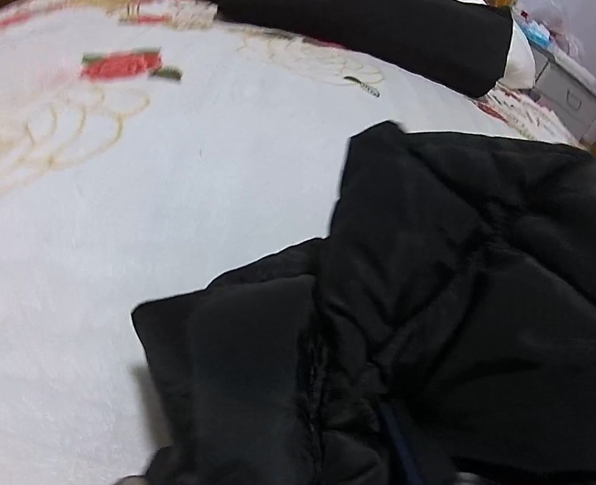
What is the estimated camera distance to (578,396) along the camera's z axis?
0.258ft

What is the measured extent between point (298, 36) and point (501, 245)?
0.522 meters

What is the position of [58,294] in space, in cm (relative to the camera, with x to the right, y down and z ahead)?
(-10.6, 1.8, 13.9)

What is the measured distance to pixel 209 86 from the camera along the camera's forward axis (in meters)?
0.312

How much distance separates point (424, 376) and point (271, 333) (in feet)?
0.165

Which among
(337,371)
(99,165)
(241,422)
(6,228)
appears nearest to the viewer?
(241,422)

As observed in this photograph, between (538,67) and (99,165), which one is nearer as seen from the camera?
(99,165)

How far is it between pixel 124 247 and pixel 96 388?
73 millimetres

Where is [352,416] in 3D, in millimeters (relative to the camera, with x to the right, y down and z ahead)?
(16, 48, 96)

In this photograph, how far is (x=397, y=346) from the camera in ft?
0.352

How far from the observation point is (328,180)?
250mm

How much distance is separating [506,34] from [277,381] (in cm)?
81.2

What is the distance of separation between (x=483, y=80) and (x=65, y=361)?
2.408 feet

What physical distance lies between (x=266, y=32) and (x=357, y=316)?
52.4 cm

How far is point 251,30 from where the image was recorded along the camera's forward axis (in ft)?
1.611

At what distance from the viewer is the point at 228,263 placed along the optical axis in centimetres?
17.6

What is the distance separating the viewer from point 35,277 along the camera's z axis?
14.1 centimetres

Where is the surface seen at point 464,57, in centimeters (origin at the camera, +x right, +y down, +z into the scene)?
(29.3, -34.7, 56.7)

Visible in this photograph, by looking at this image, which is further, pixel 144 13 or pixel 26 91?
pixel 144 13

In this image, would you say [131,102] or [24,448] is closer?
[24,448]

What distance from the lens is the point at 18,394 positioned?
0.339 feet

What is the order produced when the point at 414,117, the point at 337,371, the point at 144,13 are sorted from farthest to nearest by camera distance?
the point at 144,13 → the point at 414,117 → the point at 337,371

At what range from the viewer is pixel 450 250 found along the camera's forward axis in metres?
0.116
